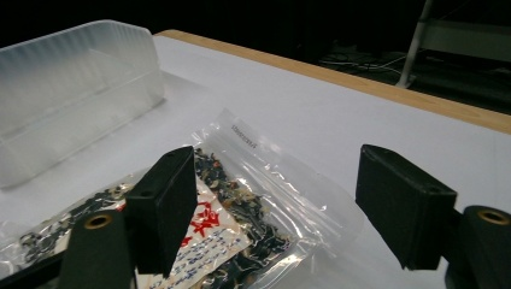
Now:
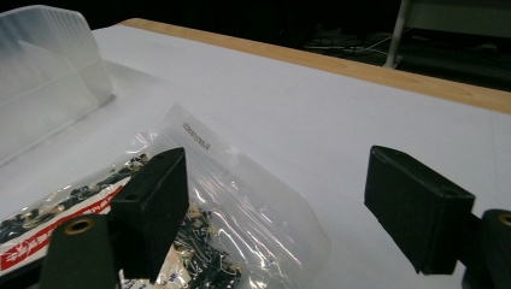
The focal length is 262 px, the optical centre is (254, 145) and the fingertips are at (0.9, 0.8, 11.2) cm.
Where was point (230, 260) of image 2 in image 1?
[281, 232]
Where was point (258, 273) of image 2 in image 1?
[304, 242]
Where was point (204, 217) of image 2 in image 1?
[257, 199]
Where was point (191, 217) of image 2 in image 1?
[246, 199]
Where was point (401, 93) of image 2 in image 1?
[417, 111]
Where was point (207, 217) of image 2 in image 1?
[260, 200]
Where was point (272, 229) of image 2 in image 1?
[314, 211]
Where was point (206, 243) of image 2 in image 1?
[261, 219]
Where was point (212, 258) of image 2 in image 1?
[267, 230]
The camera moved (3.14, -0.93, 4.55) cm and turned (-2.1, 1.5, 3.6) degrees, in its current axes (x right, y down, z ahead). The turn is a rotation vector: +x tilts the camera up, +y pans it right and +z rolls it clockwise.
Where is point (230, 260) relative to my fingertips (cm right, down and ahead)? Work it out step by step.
In image 1: (281, 232)
Lens distortion: small
Corrected for the turn = (281, 232) rotated by (2.1, -1.5, -3.6) degrees = (279, 220)
Disparity in x = 279 − 230 = 49 px
Pixels from centre = 279 − 254 = 25 px
Depth = (focal length × move right − pixels from centre × move ahead) ÷ disparity = (262 × 3.14 − 25 × 4.55) ÷ 49 = (822.68 − 113.75) ÷ 49 = 708.93 ÷ 49 = 14.5 cm
Right of the camera = (x − centre x) × depth ÷ focal length = (230 − 254) × 14.5 ÷ 262 = -1.3 cm
Down from the camera = (y − centre y) × depth ÷ focal length = (260 − 145) × 14.5 ÷ 262 = 6.4 cm
From the fingertips = (right, down, depth) − fingertips = (-1.3, 6.4, 14.5) − (0.9, 0.8, 11.2) = (-2.2, 5.6, 3.3) cm
If I closed now, would that point be between the fingertips? no
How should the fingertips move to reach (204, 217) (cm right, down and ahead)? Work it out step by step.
In image 1: (257, 199)
Lens distortion: small
Corrected for the turn = (257, 199) rotated by (2.1, -1.5, -3.6) degrees = (253, 189)
Disparity in x = 253 − 204 = 49 px
Pixels from centre = 253 − 254 = -1 px
Depth = (focal length × move right − pixels from centre × move ahead) ÷ disparity = (262 × 3.14 − (-1) × 4.55) ÷ 49 = (822.68 − (-4.55)) ÷ 49 = 827.23 ÷ 49 = 16.9 cm
Right of the camera = (x − centre x) × depth ÷ focal length = (204 − 254) × 16.9 ÷ 262 = -3.2 cm
Down from the camera = (y − centre y) × depth ÷ focal length = (217 − 145) × 16.9 ÷ 262 = 4.6 cm
From the fingertips = (right, down, depth) − fingertips = (-3.2, 4.6, 16.9) − (0.9, 0.8, 11.2) = (-4.1, 3.8, 5.7) cm
If I closed now, would that point be between the fingertips? no
